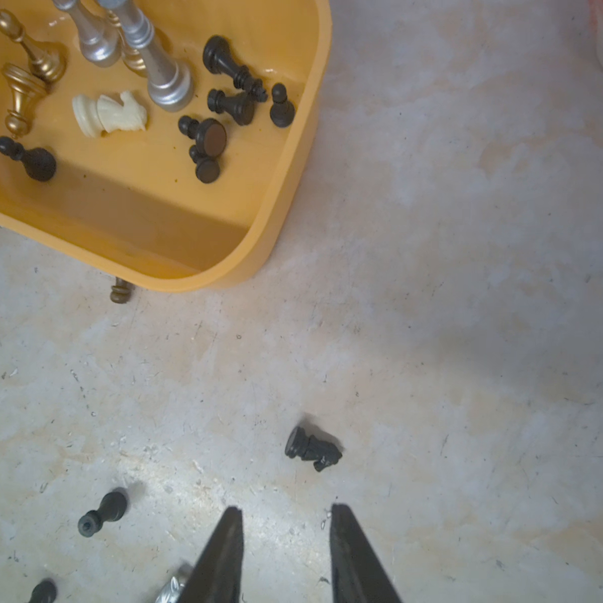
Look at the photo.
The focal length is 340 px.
the small black pawn seen at (37, 160) L/R of the jaws: left
in-hand camera vertical offset from the gripper axis to the small black pawn seen at (37, 160) (centimetres): up: 7.4
the small black pawn seen at (37, 160) range from camera (centimetres): 23.2
